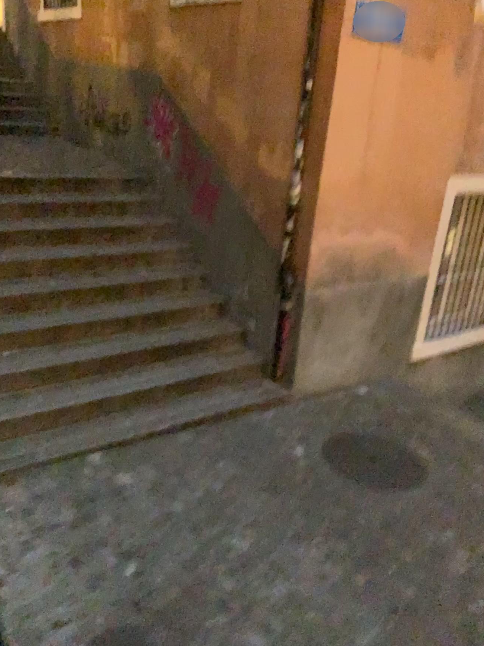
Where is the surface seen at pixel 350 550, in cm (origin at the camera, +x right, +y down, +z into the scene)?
(59, 122, 326)

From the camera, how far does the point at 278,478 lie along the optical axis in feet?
12.5

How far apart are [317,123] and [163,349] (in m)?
2.08

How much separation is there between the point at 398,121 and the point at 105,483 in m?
3.41

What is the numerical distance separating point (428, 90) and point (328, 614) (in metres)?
3.96

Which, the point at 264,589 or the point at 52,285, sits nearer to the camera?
the point at 264,589

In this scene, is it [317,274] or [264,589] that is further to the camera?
[317,274]

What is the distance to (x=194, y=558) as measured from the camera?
10.0 feet

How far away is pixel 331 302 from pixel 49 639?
10.3 feet

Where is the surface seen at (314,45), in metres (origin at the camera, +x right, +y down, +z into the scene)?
(0.50, -1.90, 4.08)

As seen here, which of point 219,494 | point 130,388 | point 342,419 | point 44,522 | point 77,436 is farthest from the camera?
point 342,419

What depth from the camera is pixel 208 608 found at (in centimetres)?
276

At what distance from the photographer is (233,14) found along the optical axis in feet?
15.5

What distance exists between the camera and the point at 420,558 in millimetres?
3262

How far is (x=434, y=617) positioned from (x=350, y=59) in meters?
3.44

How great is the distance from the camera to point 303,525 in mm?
3409

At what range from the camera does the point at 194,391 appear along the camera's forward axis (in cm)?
457

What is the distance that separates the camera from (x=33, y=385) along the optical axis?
13.5 ft

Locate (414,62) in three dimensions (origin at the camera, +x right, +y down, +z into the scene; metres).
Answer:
(1.33, -2.00, 4.57)

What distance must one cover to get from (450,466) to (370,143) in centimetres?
241

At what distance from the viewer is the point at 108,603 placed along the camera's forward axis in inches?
108

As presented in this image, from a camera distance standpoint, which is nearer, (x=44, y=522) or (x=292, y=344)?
(x=44, y=522)

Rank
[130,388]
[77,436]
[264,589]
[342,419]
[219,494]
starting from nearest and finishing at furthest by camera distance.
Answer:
[264,589], [219,494], [77,436], [130,388], [342,419]
